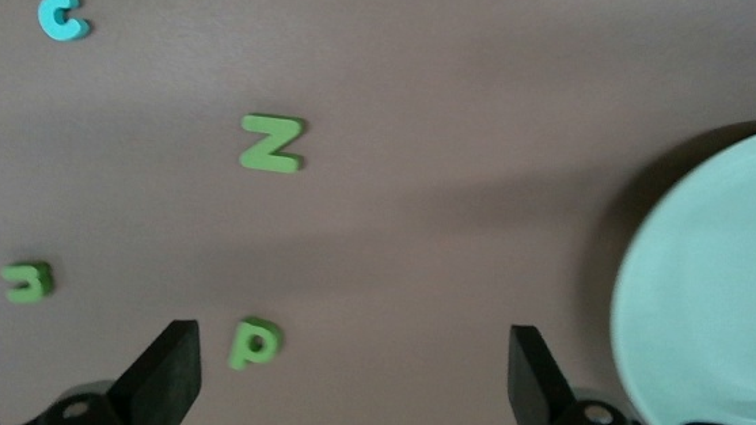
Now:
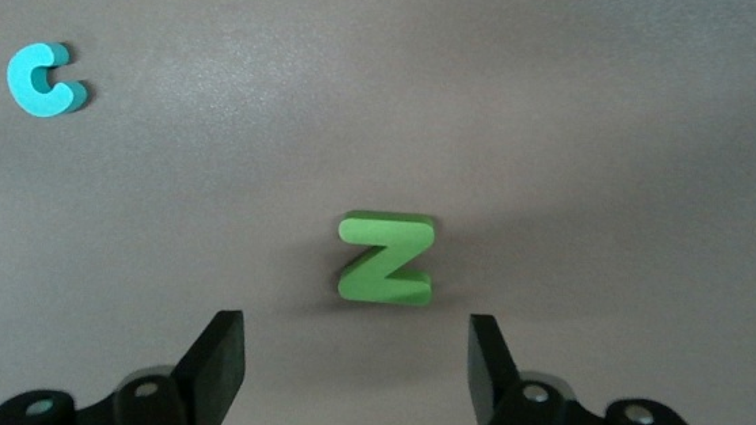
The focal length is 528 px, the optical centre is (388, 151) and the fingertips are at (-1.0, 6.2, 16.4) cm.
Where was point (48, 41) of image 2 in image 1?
out of view
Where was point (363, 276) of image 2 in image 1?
[255, 152]
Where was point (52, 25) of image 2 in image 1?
out of view
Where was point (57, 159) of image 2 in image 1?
[66, 69]
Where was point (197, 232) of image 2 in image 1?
[153, 122]
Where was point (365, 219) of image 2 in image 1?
[259, 116]
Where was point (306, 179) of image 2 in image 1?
[224, 90]
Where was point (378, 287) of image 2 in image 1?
[263, 159]
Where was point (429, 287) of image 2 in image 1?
[295, 161]
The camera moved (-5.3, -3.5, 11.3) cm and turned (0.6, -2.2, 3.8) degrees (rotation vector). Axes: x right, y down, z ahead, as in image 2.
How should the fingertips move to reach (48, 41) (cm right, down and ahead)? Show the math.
Match in image 1: out of view, so can't triangulate
Estimated depth ≈ 18.3 cm
Right of the camera = (x - centre x) * depth / focal length = (48 - 388) * 18.3 / 528 = -11.8 cm
Down from the camera = (y - centre y) * depth / focal length = (41 - 151) * 18.3 / 528 = -3.8 cm
From the fingertips = (right, down, depth) - fingertips = (-11.8, -3.8, 18.3) - (-1.0, 6.2, 16.4) = (-10.8, -10.0, 1.9) cm
Between the fingers? no
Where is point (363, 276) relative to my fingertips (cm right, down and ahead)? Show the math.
Match in image 1: (255, 152)
Lens distortion: small
With the camera's turn undone = (255, 152) rotated by (-0.6, 2.2, -3.8) degrees = (277, 166)
Parallax in y = 166 - 276 = -110 px
Pixels from centre = 166 - 151 = 15 px
Depth = (focal length * move down - pixels from centre * move ahead) / parallax = (528 * (-3.5) - 15 * 11.3) / (-110) = (-1848 - 169.5) / (-110) = -2017.5 / (-110) = 18.3 cm
Right of the camera = (x - centre x) * depth / focal length = (363 - 388) * 18.3 / 528 = -0.9 cm
Down from the camera = (y - centre y) * depth / focal length = (276 - 151) * 18.3 / 528 = 4.3 cm
From the fingertips = (right, down, depth) - fingertips = (-0.9, 4.3, 18.3) - (-1.0, 6.2, 16.4) = (0.1, -1.9, 1.9) cm
Between the fingers? no
